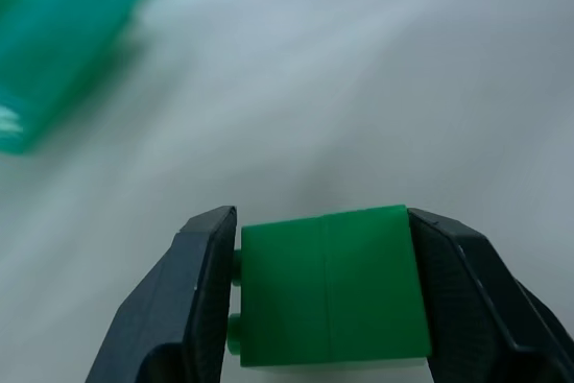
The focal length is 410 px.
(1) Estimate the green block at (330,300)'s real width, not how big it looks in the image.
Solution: The green block at (330,300) has a width of 3.7 cm.
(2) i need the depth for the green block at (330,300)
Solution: In this image, the depth of the green block at (330,300) is roughly 8.3 cm.
